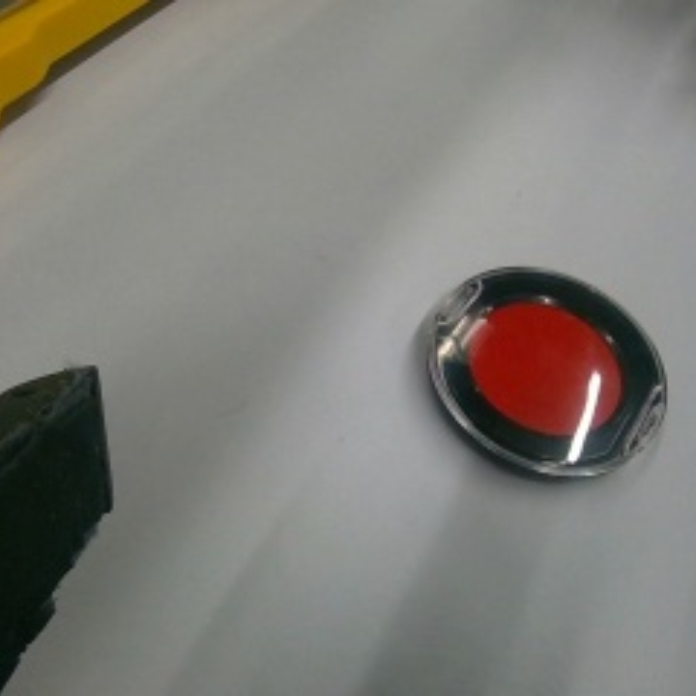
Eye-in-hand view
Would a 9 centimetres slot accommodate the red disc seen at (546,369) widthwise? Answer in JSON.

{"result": true}

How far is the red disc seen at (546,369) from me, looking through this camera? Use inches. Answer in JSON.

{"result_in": 6.5}

